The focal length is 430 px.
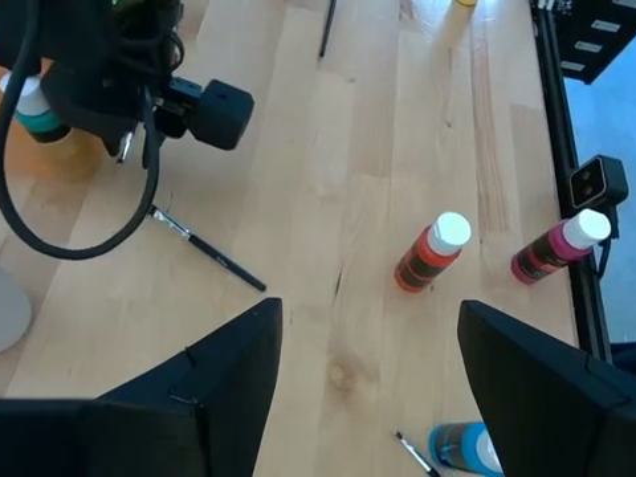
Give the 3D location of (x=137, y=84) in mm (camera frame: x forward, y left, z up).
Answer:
(291, 121, 104)

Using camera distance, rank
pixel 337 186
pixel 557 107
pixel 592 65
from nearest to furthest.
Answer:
pixel 337 186
pixel 557 107
pixel 592 65

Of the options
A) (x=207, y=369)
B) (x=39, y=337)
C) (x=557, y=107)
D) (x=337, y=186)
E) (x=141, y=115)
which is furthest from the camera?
(x=557, y=107)

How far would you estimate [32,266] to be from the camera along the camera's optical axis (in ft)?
1.189

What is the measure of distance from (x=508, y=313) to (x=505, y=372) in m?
0.348

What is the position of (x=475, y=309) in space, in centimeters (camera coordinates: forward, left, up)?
(9.7, -3.6, -1.6)

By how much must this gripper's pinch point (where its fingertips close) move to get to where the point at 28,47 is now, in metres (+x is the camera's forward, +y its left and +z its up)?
(0.116, 0.163, 0.119)

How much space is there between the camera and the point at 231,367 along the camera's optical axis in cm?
6.9

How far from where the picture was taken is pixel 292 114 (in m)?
0.462

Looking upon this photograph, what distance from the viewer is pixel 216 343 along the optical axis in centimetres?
7.8

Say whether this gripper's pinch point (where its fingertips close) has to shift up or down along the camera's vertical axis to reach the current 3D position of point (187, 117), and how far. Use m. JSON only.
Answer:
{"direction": "up", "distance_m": 0.118}

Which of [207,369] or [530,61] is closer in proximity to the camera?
[207,369]

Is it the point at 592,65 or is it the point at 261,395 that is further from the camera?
the point at 592,65

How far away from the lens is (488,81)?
20.53 inches

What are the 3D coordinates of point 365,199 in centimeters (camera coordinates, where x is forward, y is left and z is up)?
(42.8, -4.7, 3.9)

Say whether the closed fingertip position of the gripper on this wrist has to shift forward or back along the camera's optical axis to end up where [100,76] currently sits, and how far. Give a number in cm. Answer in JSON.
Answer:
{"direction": "forward", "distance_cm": 16.9}

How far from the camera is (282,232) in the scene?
1.319 feet

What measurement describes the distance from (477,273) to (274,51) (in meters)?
0.335

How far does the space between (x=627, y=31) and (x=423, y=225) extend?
0.599 m

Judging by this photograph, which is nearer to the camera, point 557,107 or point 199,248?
point 199,248

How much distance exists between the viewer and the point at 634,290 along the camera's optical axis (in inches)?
55.02

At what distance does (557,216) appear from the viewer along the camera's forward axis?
45.0 cm

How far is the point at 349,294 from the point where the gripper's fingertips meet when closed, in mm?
277

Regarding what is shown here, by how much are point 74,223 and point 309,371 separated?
0.243m

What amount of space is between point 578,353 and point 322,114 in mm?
425

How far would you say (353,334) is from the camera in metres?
0.369

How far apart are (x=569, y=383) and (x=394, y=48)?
530 mm
